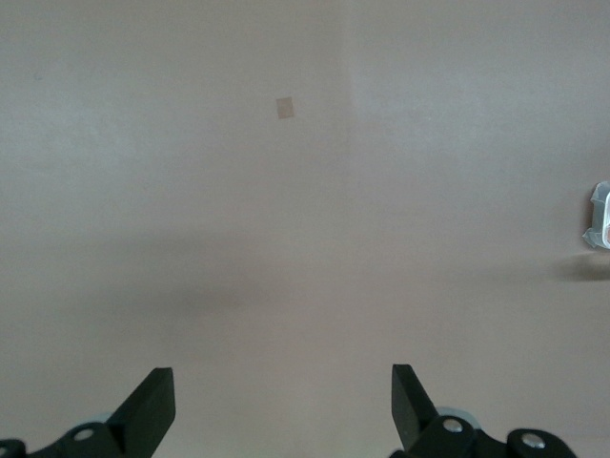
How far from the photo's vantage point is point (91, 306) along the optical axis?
1.974 feet

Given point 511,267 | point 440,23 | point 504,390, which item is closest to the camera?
point 440,23

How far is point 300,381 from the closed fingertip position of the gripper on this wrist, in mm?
497

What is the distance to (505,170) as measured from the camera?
22.10 inches

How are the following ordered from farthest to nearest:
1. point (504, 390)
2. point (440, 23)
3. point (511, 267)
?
point (504, 390)
point (511, 267)
point (440, 23)

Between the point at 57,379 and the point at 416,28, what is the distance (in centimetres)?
80.1

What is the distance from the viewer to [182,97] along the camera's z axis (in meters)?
0.544

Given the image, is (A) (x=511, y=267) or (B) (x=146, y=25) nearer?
(B) (x=146, y=25)

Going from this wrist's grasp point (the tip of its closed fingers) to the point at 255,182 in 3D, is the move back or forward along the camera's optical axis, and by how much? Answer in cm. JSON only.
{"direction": "forward", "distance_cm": 40.2}

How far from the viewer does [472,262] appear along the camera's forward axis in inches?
23.13

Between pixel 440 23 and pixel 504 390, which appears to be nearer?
pixel 440 23

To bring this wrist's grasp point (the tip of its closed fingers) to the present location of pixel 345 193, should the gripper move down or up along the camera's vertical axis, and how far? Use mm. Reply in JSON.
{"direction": "up", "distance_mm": 123}

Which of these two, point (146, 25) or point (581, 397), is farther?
point (581, 397)

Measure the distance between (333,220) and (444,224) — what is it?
17.5 cm

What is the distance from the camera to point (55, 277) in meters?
0.593

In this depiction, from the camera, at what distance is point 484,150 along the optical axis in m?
0.556

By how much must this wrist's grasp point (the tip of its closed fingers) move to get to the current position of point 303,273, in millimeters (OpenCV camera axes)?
(3, 2, 427)

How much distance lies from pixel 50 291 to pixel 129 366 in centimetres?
17.8

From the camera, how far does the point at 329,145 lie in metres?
0.556

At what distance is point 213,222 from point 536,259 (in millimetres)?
516

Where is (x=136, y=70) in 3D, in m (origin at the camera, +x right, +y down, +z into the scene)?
(-0.251, -0.239, 0.537)

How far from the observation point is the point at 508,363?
0.619 meters

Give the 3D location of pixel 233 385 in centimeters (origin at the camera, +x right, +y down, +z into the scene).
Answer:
(-12.6, 25.8, 62.5)

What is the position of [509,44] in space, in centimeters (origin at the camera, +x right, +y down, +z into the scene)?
(29.1, -27.3, 52.9)

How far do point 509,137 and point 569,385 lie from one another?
43.3 centimetres

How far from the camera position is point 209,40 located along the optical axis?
529 millimetres

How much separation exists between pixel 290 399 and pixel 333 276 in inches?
9.05
